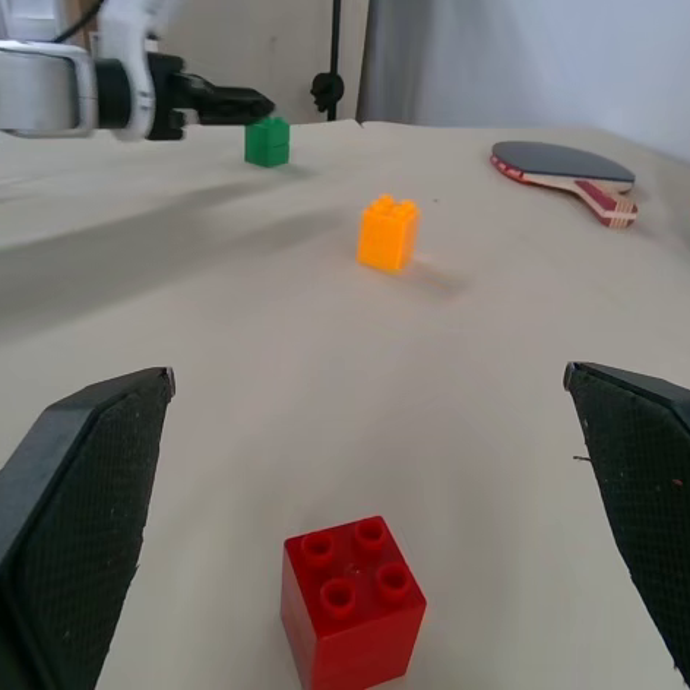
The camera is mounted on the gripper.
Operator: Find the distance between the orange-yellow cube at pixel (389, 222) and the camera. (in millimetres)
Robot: Somewhere near 378 mm.
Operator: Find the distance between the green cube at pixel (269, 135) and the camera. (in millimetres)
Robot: Somewhere near 538 mm.
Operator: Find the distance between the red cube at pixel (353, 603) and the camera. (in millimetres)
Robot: Somewhere near 144 mm.
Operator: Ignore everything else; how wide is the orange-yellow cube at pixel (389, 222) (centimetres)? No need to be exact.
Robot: Probably around 4 cm.
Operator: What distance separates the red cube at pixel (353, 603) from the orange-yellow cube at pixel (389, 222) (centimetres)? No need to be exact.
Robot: I get 27 cm.
